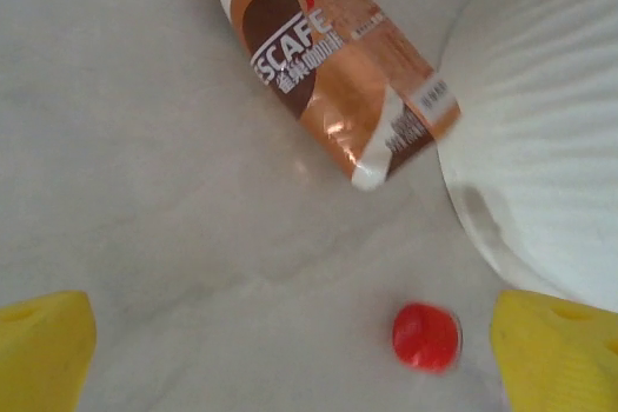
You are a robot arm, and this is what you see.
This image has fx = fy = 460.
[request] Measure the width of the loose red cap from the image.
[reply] 3.2 centimeters
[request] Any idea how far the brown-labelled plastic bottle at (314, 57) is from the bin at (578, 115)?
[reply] 10.2 centimeters
